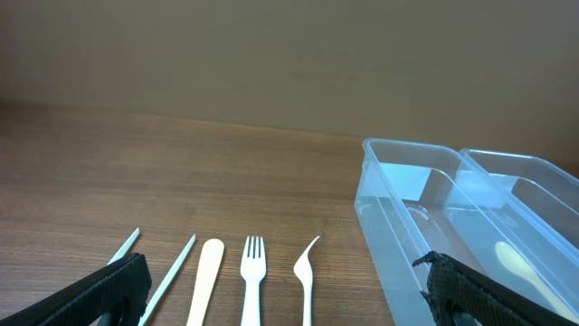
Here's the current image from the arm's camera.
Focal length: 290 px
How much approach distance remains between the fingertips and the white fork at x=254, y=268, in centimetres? 15.2 centimetres.
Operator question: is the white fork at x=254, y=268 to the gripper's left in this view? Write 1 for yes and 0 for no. 1
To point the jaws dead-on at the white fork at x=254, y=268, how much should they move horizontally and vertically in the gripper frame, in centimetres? 3.6 centimetres left, 15.7 centimetres down.
